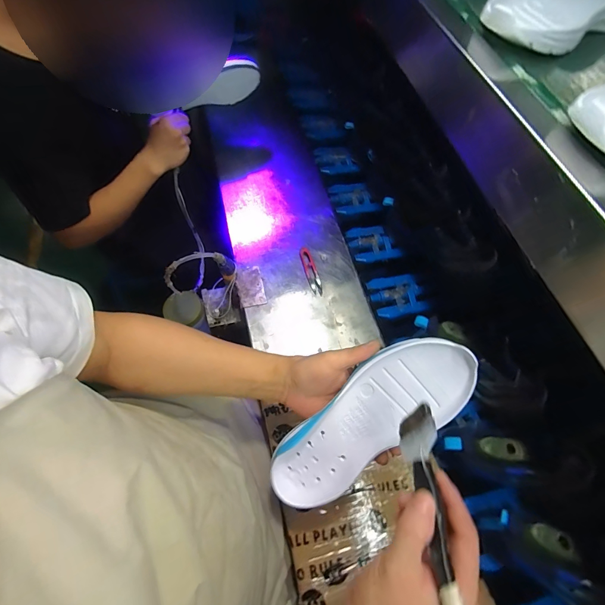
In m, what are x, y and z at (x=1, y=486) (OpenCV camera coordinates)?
(-0.147, 0.090, 0.163)

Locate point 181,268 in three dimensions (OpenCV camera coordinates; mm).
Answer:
(-308, -86, 850)

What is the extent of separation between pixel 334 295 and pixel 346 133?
51.9 cm

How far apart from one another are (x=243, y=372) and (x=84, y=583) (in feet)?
0.792

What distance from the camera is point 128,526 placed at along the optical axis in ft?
0.695

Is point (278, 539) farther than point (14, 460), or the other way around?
point (278, 539)

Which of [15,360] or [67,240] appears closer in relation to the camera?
[15,360]

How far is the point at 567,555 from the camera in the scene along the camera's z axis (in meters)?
0.420

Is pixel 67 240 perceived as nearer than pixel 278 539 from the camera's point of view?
No

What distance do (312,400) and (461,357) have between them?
0.575ft

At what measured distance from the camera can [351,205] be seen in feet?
2.640

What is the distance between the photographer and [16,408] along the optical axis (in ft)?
0.624

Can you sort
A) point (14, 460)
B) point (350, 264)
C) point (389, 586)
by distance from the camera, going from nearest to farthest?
1. point (14, 460)
2. point (389, 586)
3. point (350, 264)

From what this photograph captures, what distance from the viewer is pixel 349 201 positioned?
2.691 ft

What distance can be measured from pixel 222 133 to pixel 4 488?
75.6 cm

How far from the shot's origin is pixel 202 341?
0.409 meters

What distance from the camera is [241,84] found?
690 millimetres

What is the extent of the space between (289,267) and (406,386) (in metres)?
0.361

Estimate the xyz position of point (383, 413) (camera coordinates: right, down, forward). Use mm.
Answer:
(93, 128, 384)

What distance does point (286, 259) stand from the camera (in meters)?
0.672

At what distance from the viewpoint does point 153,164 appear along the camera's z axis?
0.611 meters

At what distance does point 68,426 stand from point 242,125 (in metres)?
0.731

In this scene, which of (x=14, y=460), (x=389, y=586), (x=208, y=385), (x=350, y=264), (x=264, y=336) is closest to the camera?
(x=14, y=460)
